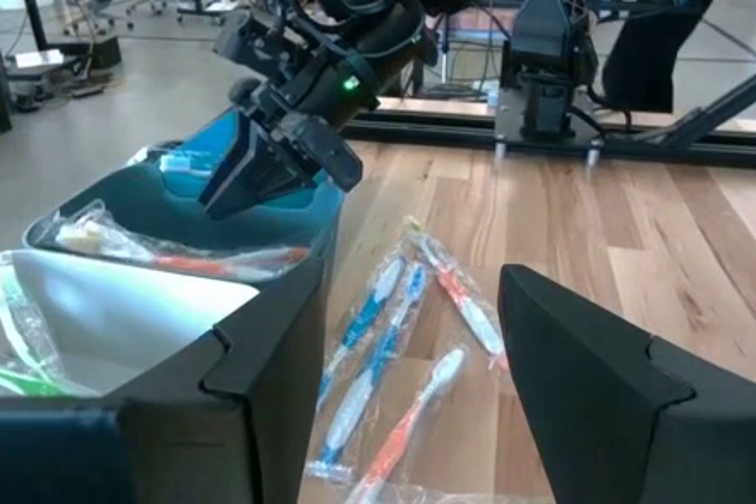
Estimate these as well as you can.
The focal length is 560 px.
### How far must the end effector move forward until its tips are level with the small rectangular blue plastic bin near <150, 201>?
Roughly 35.2 cm

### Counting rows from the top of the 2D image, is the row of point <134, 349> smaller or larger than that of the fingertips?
Larger

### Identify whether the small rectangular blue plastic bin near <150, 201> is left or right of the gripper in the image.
Left

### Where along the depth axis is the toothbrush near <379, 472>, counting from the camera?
Roughly 29.4 cm

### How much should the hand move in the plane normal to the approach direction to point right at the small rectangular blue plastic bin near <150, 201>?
Left: 19.7 cm and down: 10.9 cm

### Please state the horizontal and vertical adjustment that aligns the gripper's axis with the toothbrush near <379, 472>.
Left: 0.3 cm and down: 18.1 cm

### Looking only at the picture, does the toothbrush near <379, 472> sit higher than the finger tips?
No

